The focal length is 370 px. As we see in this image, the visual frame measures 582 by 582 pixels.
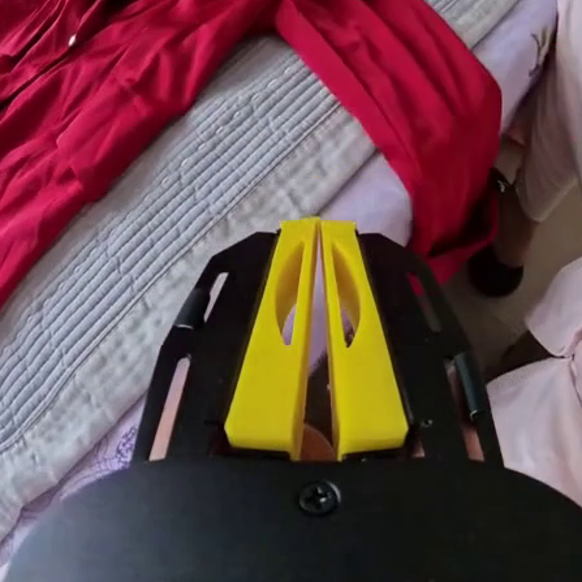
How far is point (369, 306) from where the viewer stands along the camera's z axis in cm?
9.1

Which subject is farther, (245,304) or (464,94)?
(464,94)

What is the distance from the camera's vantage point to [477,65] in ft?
0.751

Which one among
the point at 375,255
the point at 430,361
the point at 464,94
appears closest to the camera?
the point at 430,361

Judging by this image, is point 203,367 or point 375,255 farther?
point 375,255

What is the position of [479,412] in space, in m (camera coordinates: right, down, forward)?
(0.038, 0.027, 0.070)

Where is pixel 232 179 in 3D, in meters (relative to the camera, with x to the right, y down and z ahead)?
(-0.041, -0.075, 0.243)

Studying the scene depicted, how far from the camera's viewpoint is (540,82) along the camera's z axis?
314mm

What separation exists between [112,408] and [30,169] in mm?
200

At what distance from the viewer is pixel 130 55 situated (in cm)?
26.1

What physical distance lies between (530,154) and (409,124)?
29.7 centimetres

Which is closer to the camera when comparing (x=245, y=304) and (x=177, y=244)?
(x=245, y=304)

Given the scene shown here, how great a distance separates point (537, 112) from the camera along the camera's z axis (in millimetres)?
345

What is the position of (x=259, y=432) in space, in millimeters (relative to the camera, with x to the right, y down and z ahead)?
(-6, 27, 69)

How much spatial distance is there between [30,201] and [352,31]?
0.963ft

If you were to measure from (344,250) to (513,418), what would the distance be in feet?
0.754

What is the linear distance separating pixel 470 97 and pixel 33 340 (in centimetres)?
37.6

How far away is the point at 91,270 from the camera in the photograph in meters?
0.244

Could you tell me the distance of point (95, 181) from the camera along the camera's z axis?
24.6 centimetres

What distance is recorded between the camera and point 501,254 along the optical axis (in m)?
0.554

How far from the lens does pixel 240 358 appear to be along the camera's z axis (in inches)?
3.21

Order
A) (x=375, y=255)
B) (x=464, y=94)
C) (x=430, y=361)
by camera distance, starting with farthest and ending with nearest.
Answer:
(x=464, y=94)
(x=375, y=255)
(x=430, y=361)

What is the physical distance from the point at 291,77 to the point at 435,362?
25.1 cm
